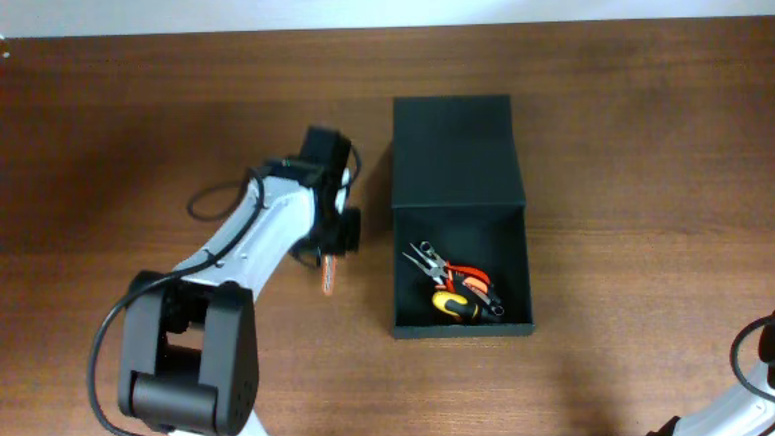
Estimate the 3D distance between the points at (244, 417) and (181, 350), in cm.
7.5
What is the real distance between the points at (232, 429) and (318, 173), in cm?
27.0
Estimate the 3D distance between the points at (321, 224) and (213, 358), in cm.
28.1
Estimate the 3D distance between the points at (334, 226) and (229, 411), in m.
0.332
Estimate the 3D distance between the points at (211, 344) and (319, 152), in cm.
31.0
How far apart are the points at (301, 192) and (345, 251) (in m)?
0.213
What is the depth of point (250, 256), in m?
0.514
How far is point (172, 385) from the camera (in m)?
0.469
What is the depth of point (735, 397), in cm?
59.5
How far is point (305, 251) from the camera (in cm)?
80.8
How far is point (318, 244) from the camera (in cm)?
78.9
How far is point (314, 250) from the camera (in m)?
0.808
